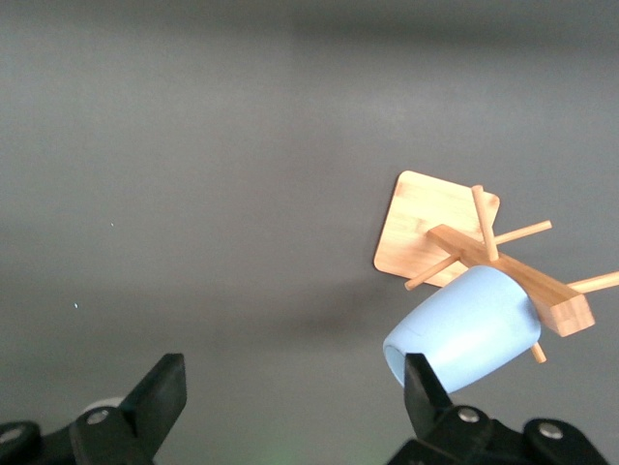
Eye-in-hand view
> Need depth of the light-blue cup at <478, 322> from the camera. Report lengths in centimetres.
Roughly 28.8 centimetres.
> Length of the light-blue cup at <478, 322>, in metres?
close to 0.123 metres
